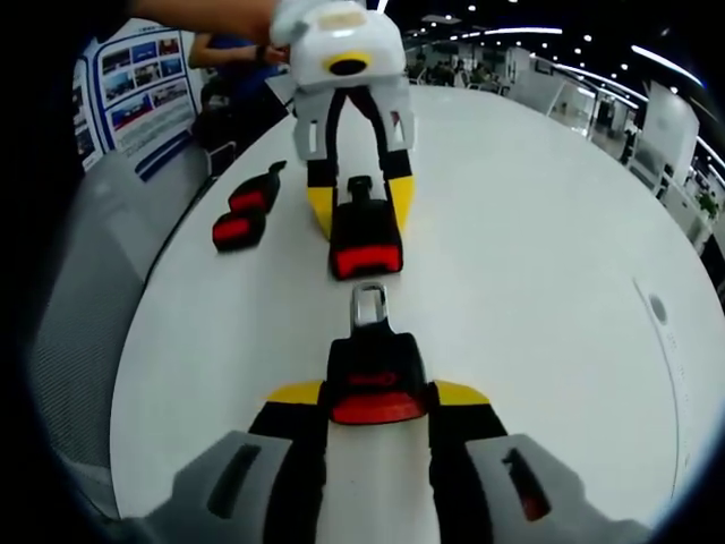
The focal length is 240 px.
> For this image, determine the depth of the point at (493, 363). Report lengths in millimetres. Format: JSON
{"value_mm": 129}
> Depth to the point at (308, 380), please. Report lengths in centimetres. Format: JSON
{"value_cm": 13.2}
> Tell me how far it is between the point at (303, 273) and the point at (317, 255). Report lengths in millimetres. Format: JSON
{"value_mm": 21}
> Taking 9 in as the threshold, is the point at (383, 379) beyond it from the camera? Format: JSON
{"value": false}
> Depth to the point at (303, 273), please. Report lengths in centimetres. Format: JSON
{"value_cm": 18.7}
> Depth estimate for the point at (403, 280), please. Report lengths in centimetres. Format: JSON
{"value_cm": 17.5}
